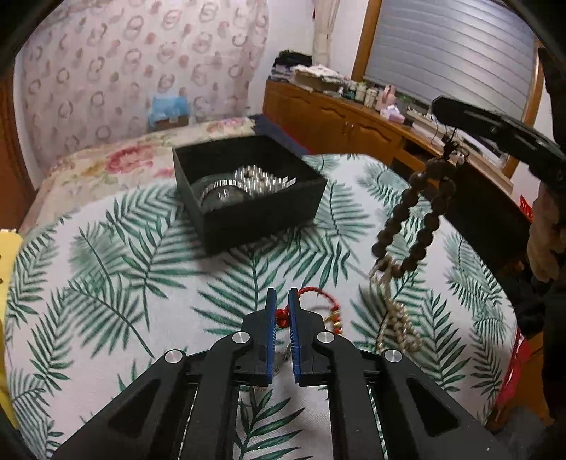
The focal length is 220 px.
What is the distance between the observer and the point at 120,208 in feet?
0.681

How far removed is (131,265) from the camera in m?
0.168

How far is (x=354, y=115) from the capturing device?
48.65 inches

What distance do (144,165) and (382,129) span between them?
1324 millimetres

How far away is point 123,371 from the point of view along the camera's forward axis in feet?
0.349

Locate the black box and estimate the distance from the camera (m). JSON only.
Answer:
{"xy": [247, 216], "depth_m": 0.180}

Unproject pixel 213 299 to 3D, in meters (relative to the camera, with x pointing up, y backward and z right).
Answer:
(-0.047, -0.165, -0.056)

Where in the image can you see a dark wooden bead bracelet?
(417, 219)

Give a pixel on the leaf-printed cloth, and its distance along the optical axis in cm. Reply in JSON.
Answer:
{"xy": [105, 283], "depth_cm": 14.8}

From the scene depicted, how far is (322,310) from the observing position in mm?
174

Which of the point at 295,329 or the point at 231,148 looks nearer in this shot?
the point at 295,329

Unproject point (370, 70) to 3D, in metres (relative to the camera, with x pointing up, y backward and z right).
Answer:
(1.489, -1.347, 0.762)

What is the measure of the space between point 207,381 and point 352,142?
60.63 inches

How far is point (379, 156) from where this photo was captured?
1203 mm

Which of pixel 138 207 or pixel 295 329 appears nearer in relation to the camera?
pixel 295 329

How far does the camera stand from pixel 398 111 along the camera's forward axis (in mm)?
1118

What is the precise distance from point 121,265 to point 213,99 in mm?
2038

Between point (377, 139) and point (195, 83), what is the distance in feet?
5.216

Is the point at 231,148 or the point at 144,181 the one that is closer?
the point at 231,148

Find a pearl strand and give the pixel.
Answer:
(393, 315)

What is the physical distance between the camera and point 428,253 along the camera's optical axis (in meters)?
0.247
